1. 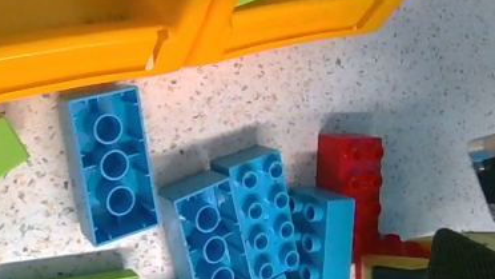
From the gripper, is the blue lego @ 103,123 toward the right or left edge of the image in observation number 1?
Left
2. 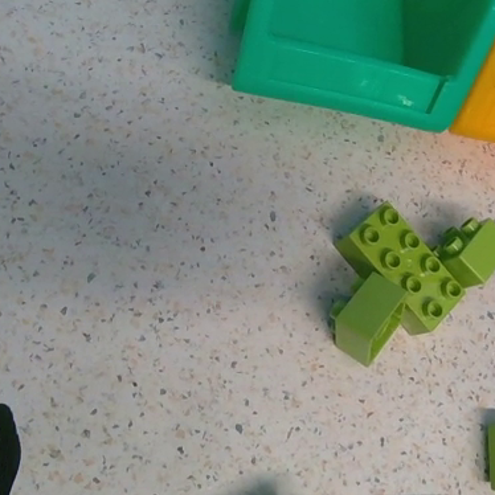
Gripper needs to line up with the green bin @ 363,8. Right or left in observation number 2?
Right
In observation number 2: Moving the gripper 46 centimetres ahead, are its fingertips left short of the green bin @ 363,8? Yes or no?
No
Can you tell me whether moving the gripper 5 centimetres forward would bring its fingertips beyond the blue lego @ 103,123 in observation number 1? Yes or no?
No
